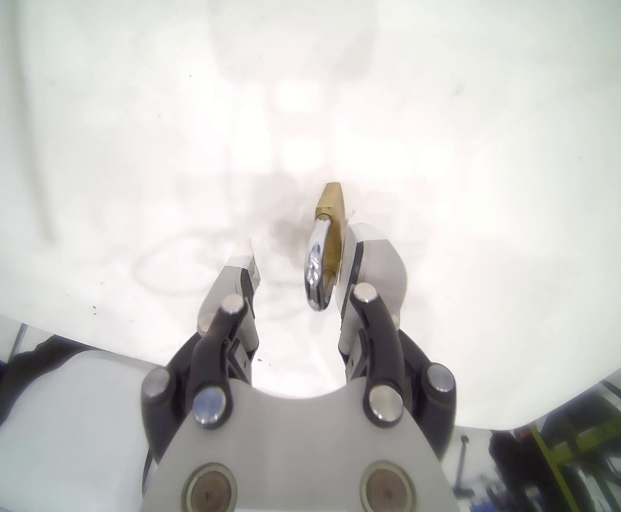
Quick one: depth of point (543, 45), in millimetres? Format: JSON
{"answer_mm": 90}
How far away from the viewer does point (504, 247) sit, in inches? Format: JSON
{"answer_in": 5.8}
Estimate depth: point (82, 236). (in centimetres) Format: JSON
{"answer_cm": 15.3}
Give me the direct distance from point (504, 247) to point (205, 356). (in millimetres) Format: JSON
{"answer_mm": 181}
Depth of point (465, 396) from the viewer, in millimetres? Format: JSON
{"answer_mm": 248}
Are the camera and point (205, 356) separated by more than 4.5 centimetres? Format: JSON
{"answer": true}
